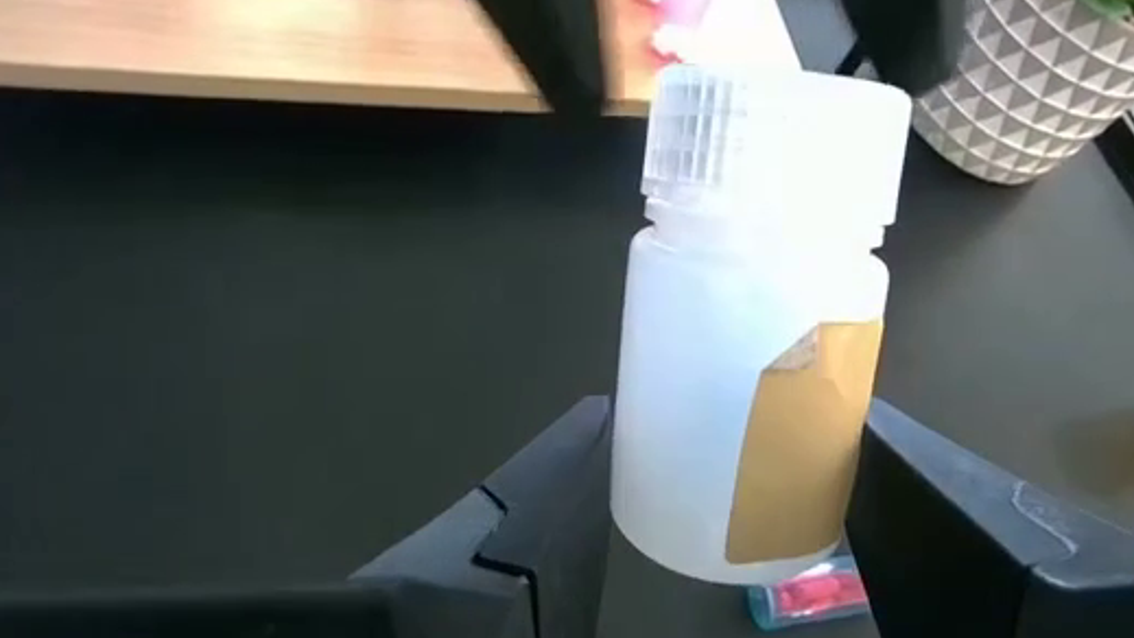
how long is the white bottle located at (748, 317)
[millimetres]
60 millimetres
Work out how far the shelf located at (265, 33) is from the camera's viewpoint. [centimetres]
29.5 centimetres
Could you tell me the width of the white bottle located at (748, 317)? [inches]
1.2 inches
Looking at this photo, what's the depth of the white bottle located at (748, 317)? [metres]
0.078 metres
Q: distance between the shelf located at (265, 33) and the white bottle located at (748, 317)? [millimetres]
304 millimetres
